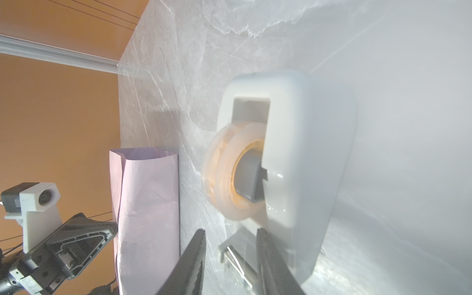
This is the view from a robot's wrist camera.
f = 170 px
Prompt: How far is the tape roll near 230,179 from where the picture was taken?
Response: 0.074m

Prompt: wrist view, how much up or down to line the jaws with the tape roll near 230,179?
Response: 0.040m up

